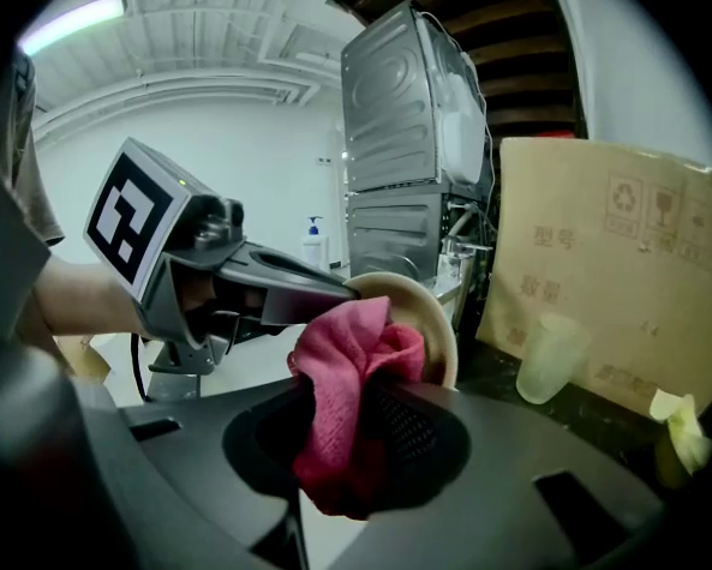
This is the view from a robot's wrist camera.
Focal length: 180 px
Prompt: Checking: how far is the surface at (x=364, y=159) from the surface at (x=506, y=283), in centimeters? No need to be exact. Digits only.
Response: 73

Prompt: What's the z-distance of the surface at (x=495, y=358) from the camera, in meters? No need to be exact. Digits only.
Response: 0.24

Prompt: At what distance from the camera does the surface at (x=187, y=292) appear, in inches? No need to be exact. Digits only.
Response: 3

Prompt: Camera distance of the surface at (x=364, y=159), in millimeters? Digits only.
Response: 683

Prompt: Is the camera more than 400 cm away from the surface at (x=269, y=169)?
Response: no

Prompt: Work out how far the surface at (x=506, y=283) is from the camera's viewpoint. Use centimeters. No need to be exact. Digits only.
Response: 24

